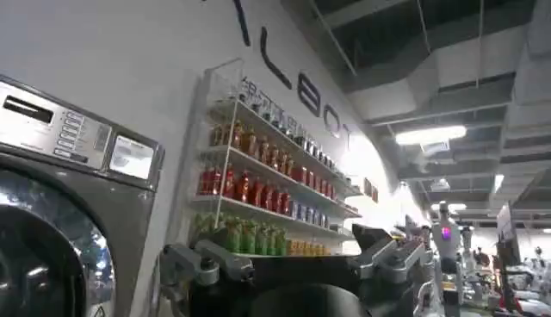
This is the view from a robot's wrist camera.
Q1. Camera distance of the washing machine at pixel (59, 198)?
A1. About 1.9 ft from the camera.

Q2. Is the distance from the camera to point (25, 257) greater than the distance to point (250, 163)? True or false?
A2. False

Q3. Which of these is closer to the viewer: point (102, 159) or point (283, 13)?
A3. point (102, 159)

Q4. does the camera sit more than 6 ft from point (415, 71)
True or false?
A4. True

